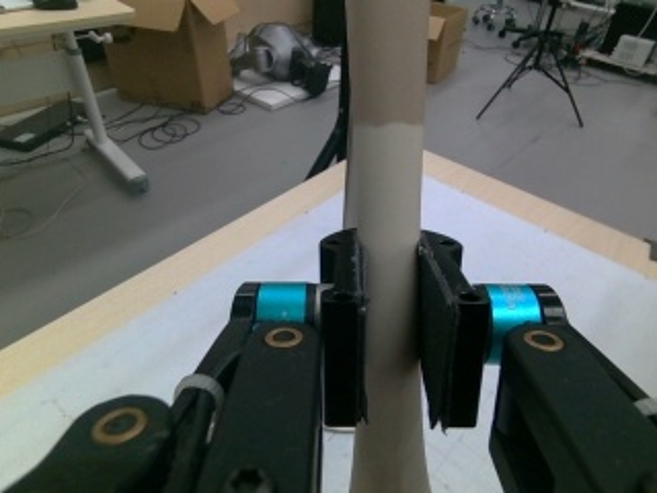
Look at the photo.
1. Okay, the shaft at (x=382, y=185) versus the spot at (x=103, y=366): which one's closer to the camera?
the shaft at (x=382, y=185)
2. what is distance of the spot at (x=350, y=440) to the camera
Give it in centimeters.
~36.6 centimeters
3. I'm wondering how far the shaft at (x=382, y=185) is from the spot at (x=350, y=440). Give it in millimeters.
~328 millimeters
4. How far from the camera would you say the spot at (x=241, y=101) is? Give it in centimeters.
~235.7 centimeters
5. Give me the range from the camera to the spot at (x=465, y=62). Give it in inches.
~118.4 inches
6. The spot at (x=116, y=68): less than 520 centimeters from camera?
yes
